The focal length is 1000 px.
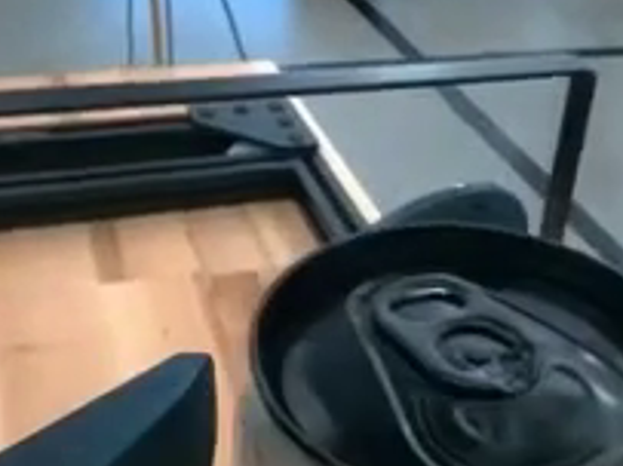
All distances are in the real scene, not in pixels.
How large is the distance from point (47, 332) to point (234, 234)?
0.362 feet

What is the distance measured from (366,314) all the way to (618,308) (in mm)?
34

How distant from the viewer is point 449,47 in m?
3.058

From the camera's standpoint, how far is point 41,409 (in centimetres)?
39.9

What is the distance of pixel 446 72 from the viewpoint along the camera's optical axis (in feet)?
0.800

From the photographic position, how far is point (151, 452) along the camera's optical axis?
88mm

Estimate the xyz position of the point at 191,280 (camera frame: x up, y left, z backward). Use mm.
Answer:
(-22, 54, -474)

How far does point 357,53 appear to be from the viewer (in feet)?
9.858

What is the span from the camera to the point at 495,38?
3.161 m

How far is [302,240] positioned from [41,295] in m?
0.128

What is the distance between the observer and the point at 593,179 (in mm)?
2394

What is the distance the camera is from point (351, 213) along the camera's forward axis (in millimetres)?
499

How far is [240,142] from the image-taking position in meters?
0.556

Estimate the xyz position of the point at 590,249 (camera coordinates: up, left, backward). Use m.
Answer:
(-0.037, -0.611, -2.110)

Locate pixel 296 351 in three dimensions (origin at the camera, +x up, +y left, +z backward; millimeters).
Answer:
(-15, 2, -128)

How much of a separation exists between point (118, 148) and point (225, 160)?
2.35 inches
